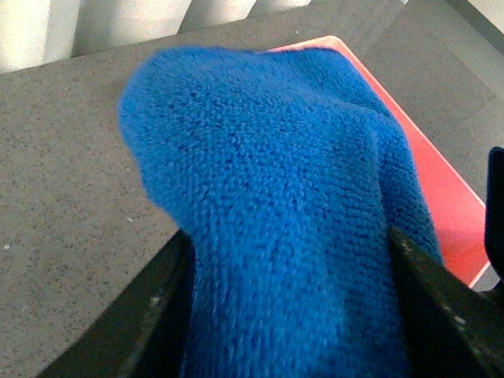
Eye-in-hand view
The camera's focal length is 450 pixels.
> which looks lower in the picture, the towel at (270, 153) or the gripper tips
the gripper tips
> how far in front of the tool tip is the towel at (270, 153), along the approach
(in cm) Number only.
0.7
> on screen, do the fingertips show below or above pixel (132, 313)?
above
